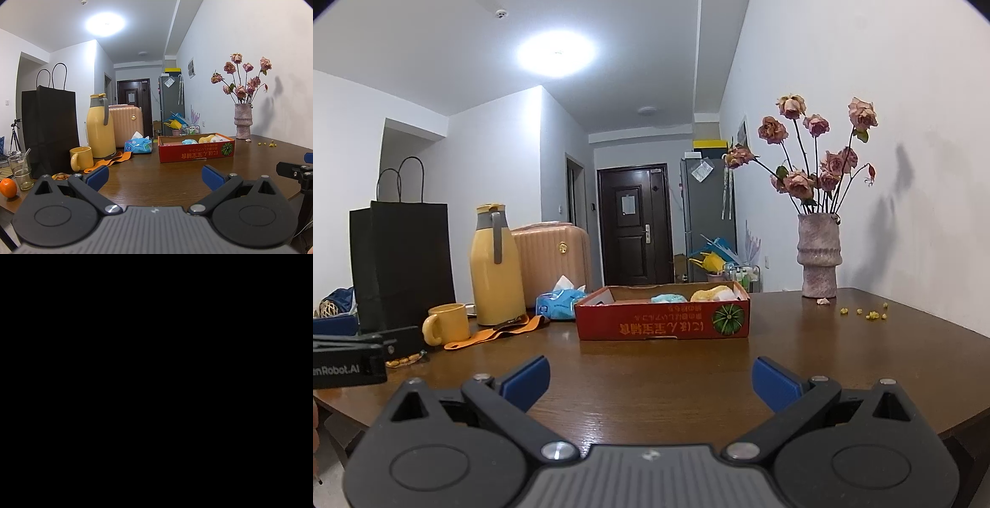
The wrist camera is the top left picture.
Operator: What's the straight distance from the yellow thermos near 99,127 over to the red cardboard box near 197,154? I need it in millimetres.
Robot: Best guess: 455 millimetres.
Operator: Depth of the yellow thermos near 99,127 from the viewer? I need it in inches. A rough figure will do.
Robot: Depth: 26 inches.
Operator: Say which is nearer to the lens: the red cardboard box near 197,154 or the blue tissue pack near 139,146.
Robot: The red cardboard box is closest.
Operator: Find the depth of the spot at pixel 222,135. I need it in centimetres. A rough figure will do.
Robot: About 70 centimetres from the camera.
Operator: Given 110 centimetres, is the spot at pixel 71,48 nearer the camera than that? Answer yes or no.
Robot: no
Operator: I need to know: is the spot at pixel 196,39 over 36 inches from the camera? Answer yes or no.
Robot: yes
